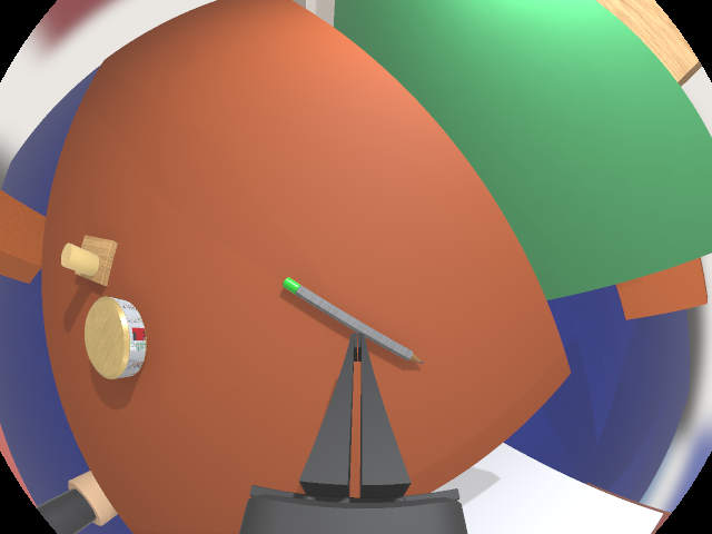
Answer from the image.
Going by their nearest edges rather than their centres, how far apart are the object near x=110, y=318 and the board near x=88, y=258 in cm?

2.9

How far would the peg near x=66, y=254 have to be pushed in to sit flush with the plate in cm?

4.9

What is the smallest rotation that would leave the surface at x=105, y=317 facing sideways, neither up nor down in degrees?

90

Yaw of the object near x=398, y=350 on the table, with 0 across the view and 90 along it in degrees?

31

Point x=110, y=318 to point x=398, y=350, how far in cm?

28.1

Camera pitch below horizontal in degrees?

75

